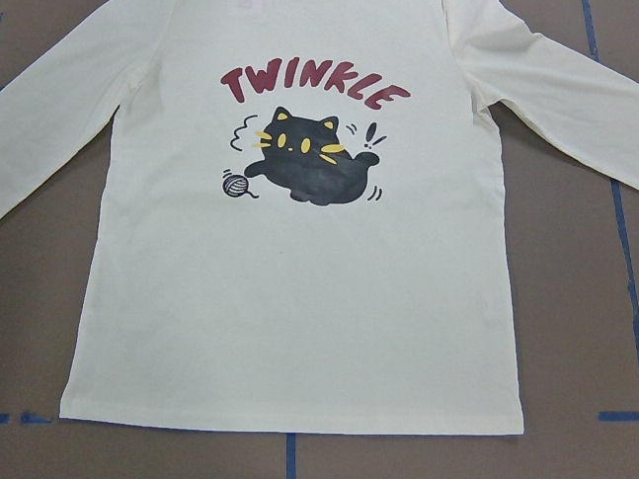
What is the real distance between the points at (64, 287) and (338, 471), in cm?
37.1
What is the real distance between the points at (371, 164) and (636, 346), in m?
0.369
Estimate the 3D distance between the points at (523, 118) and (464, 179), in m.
0.115
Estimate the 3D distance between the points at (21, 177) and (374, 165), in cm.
43.6
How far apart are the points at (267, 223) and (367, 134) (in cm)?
17.3
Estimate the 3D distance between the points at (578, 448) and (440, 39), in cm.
52.3
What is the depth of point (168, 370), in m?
0.771
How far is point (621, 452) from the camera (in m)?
0.749
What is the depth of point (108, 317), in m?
0.790
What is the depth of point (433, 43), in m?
0.925
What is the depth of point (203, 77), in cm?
90.1
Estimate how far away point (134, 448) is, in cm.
74.1
